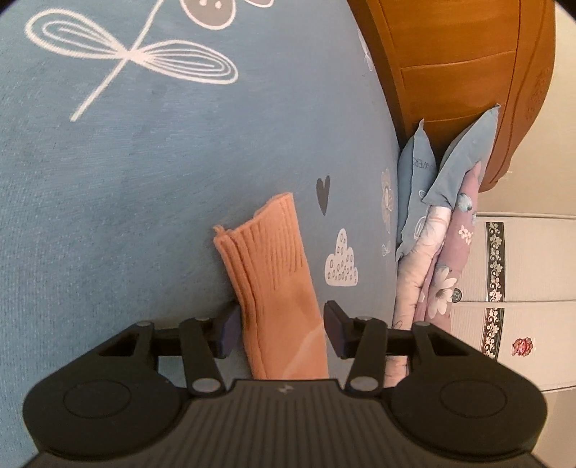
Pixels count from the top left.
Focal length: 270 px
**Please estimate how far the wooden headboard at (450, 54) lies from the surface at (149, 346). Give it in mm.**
741 millimeters.

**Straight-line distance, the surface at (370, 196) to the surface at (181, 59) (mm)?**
341 millimeters.

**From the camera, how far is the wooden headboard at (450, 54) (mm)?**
426 millimeters.

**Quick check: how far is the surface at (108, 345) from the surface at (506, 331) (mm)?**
2553 millimeters.

